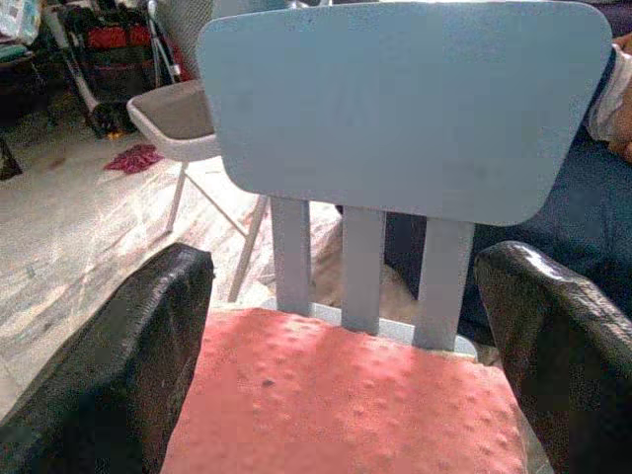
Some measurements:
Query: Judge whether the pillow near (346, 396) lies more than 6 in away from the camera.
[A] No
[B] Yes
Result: [B] Yes
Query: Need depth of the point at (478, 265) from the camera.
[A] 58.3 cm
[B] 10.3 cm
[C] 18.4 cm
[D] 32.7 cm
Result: [B] 10.3 cm
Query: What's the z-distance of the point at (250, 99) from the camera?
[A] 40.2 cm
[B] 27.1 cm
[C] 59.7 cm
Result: [A] 40.2 cm
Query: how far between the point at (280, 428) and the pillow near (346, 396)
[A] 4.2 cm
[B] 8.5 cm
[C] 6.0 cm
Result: [C] 6.0 cm
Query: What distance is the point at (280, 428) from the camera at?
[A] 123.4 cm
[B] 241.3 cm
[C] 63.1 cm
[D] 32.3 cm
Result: [D] 32.3 cm
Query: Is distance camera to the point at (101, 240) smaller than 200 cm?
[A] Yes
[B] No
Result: [A] Yes
